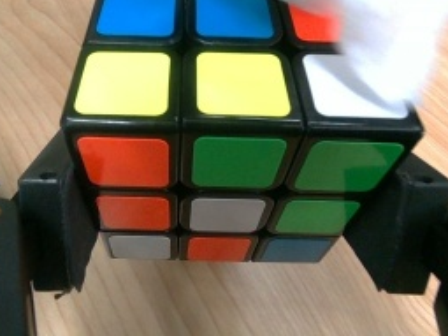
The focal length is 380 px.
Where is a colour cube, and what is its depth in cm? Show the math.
Location: (236, 152)
Opposite edges: (65, 109), (411, 109)
Size in the image = 411 - 65 = 346 px
Actual size ~ 5.1 cm
Depth = focal length * actual size / size in the image = 380 * 5.1 / 346 = 5.6 cm
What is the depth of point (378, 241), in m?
0.070
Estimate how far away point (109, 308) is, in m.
0.133
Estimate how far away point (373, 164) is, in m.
0.060
